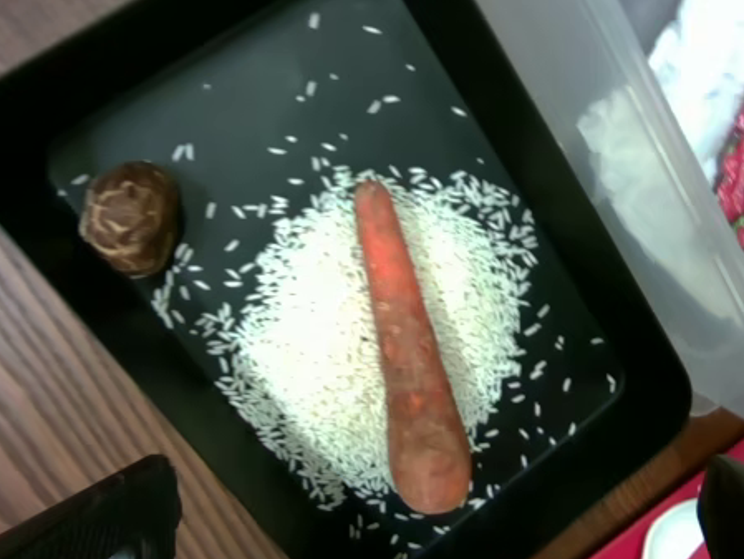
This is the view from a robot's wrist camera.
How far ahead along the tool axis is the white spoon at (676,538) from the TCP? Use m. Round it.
About 0.14m.

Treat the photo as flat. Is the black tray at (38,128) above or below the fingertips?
Above.

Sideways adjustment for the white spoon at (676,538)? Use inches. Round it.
Right 5in.

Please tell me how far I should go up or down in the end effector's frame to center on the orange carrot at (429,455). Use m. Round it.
Down 0.09m.

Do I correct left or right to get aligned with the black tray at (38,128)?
Left.

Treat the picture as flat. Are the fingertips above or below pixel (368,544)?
Above.

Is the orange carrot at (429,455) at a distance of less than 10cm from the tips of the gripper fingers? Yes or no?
No.

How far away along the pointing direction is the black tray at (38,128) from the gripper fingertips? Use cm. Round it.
About 14cm.

